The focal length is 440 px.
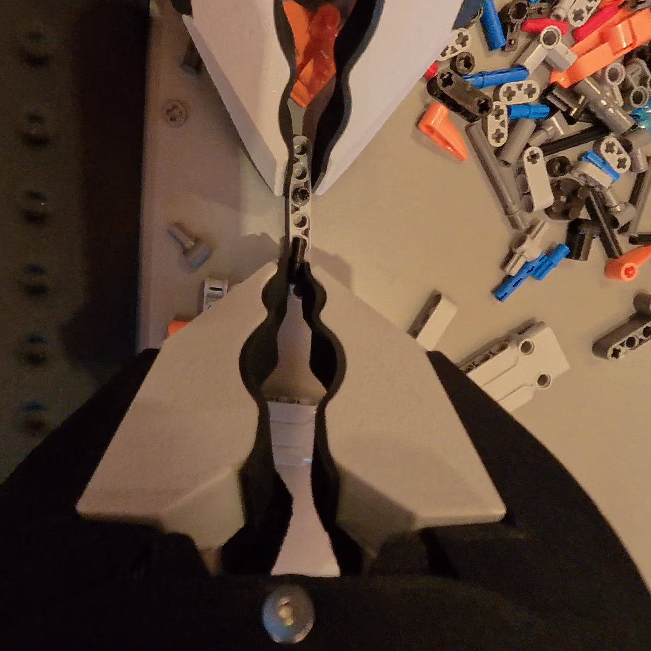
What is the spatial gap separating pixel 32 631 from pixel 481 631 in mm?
49

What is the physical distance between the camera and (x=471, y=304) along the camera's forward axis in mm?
180

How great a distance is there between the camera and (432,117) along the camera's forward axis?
154 mm

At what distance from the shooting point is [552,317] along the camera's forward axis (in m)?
0.188

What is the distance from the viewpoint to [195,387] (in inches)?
3.30

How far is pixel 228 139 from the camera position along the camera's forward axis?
0.148 meters

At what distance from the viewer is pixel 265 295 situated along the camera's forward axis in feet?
0.370

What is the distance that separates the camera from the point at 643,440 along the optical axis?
210 millimetres

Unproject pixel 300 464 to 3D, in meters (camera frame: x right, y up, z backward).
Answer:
(-0.011, -0.052, -0.171)

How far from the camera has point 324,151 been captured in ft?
0.420

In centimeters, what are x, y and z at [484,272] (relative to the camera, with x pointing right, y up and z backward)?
(6.1, 2.2, -17.8)

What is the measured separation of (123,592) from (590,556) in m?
0.060

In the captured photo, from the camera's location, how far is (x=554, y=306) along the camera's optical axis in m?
0.187

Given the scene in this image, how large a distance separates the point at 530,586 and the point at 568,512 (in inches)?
0.56

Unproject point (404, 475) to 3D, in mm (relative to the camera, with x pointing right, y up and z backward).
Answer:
(12, -23, -71)
